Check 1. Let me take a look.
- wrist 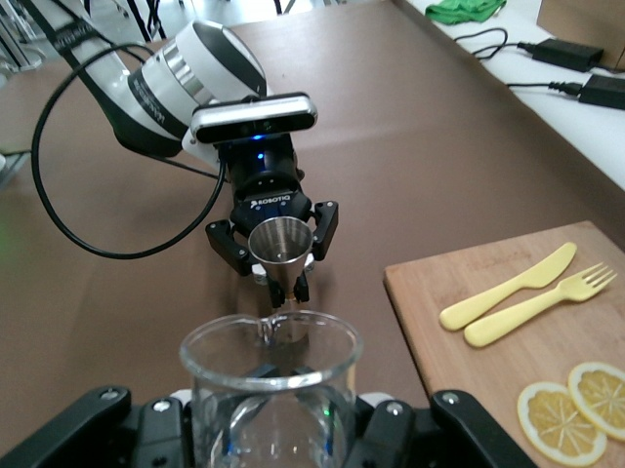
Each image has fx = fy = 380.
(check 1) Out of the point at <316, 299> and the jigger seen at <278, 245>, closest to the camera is the jigger seen at <278, 245>.
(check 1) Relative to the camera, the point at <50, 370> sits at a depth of 0.393 meters.
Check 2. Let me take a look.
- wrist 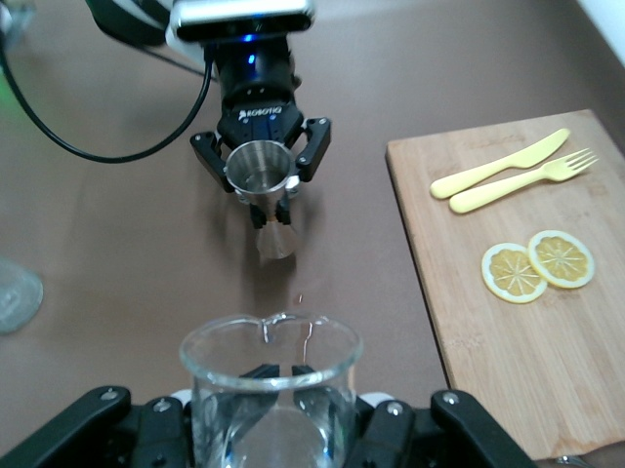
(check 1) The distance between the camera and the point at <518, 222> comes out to 0.448 meters.
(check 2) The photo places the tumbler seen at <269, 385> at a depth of 0.103 meters.
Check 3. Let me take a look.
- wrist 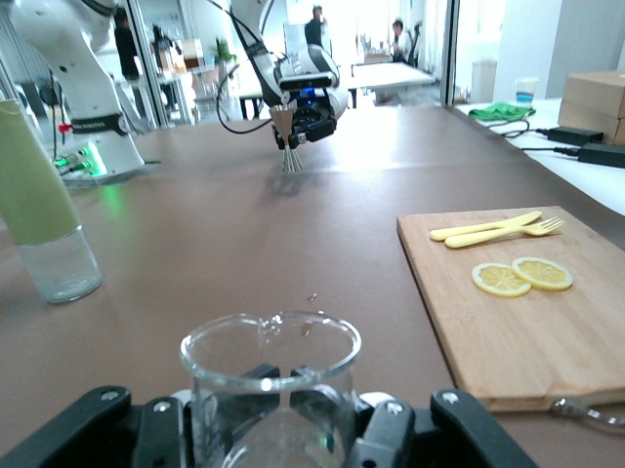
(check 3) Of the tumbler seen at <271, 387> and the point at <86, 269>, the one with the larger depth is the point at <86, 269>.
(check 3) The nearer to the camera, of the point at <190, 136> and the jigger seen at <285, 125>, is the jigger seen at <285, 125>.
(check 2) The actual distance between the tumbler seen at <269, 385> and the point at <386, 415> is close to 0.035 meters.
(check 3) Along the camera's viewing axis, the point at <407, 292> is 0.426 meters out.
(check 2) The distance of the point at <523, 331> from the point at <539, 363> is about 0.027 meters.
